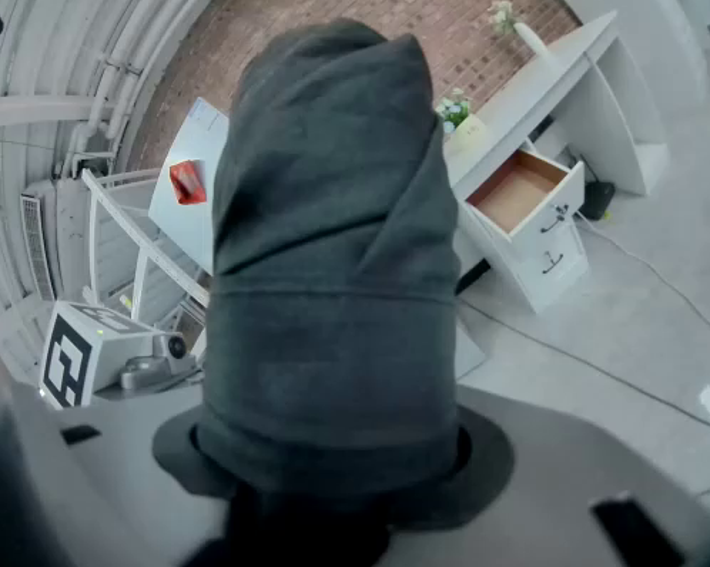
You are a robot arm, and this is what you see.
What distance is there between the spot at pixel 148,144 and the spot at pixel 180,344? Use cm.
190.3 cm
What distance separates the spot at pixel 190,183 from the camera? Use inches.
21.4 in
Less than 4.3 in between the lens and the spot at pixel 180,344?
no
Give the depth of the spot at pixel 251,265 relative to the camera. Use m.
0.056 m
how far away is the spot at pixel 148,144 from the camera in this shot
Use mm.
967 mm
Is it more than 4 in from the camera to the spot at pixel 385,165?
no
